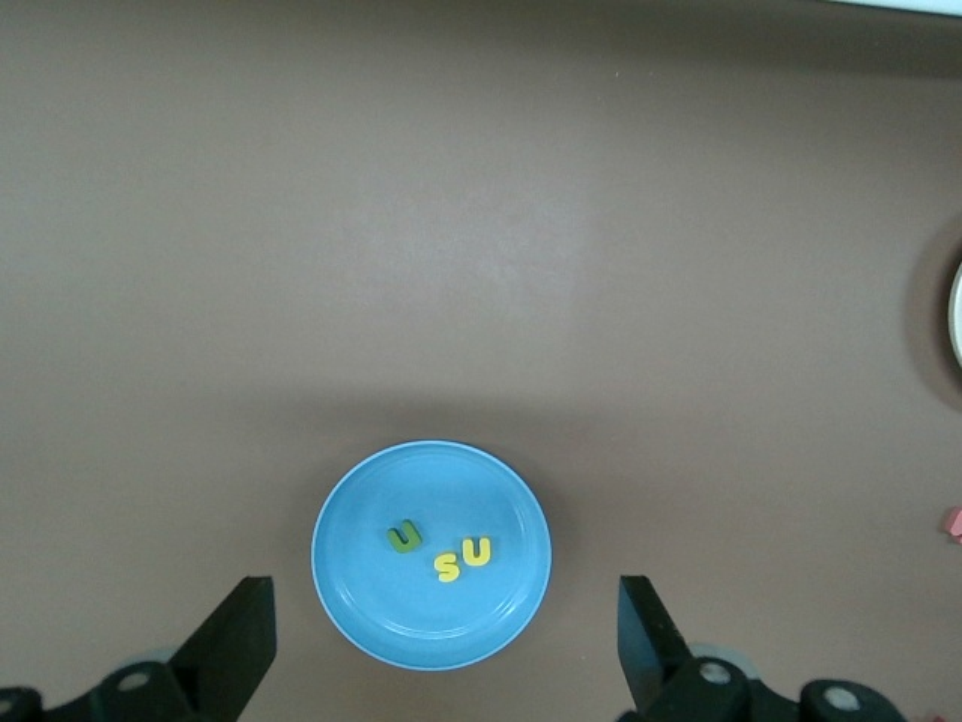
Is the blue plate at column 382, row 590 more than 10 cm in width?
a) Yes
b) No
=> a) Yes
